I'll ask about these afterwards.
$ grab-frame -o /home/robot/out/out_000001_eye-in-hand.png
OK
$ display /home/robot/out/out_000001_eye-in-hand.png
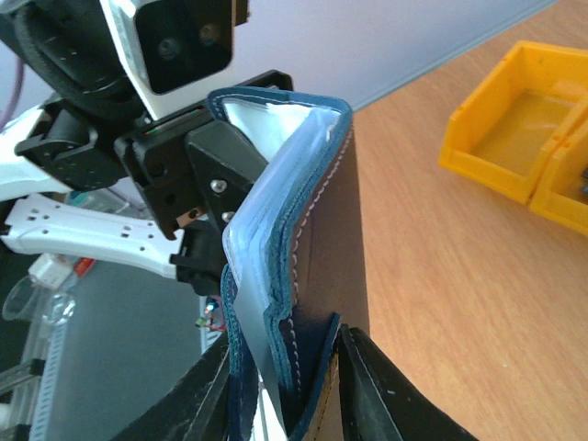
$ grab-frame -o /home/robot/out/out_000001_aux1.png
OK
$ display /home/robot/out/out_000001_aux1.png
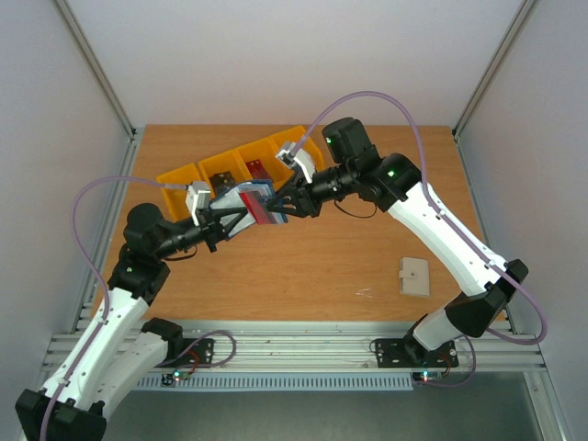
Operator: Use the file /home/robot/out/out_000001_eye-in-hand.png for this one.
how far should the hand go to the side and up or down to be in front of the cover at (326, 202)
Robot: It needs 0.007 m right and 0.041 m up.
